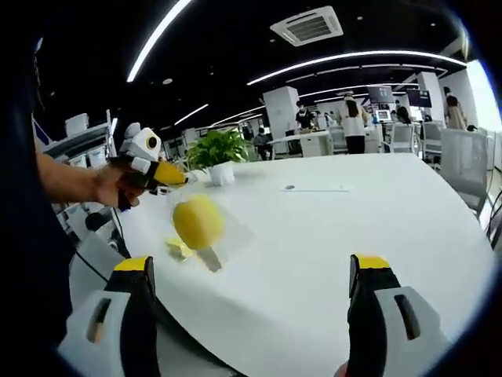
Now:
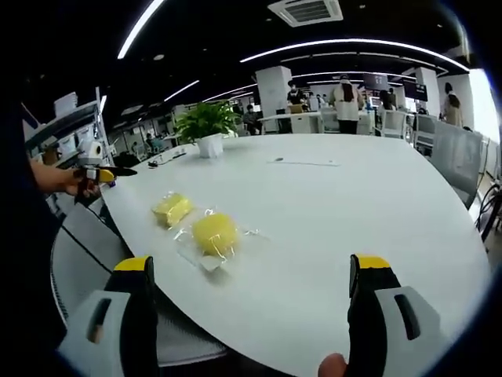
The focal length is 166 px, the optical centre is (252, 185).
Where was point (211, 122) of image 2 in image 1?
[222, 150]
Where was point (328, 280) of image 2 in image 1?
[336, 312]
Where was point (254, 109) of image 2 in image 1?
[264, 132]
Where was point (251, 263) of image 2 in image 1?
[264, 297]
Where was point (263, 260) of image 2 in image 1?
[276, 294]
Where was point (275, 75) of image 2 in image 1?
[282, 95]
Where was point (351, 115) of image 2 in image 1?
[358, 131]
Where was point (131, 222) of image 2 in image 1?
[145, 251]
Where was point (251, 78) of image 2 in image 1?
[259, 100]
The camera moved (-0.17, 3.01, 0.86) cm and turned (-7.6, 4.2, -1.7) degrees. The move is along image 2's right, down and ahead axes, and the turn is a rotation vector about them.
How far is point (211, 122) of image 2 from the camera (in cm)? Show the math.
Same point in image 1: (222, 150)
Lens distortion: too large to triangulate
Estimated depth: about 83.3 cm
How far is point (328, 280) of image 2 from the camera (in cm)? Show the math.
Same point in image 1: (336, 312)
Lens distortion: too large to triangulate
Estimated depth: about 17.9 cm
